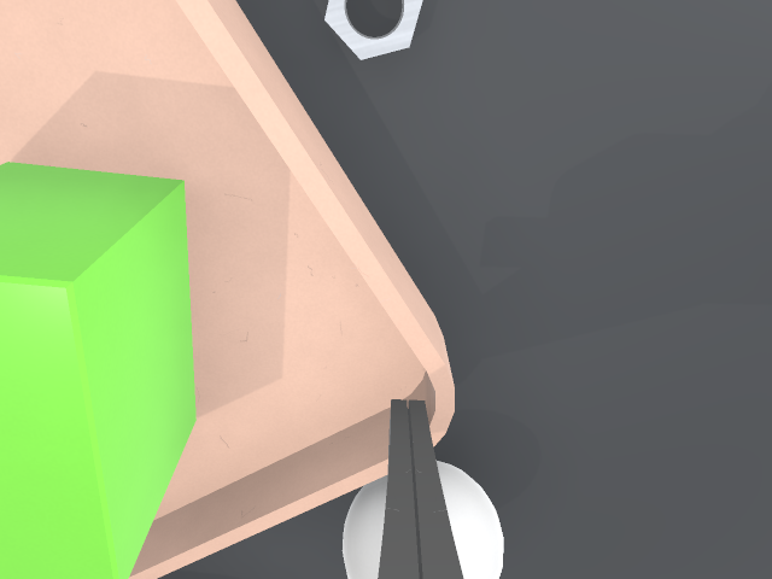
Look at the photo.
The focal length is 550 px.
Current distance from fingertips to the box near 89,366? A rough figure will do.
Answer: 3 inches
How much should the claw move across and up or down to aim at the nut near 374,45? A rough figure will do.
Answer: Left: 0 inches / up: 4 inches
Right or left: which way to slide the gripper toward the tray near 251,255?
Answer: Left
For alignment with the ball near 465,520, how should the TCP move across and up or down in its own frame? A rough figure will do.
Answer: Right: 1 inch / down: 1 inch
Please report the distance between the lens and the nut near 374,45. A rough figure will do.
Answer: 5 inches
